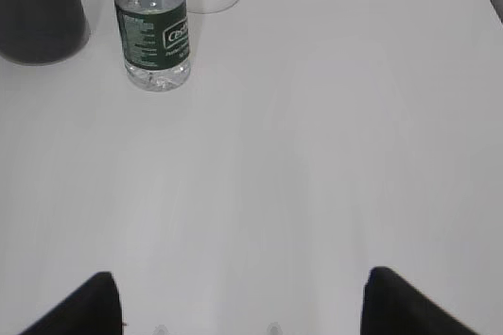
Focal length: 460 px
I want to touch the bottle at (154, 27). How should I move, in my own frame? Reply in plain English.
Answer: Looks like 2.5 in to the left, 2.0 in up and 11.3 in forward.
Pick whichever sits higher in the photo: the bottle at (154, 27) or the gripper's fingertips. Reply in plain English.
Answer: The bottle at (154, 27) is higher in the photo.
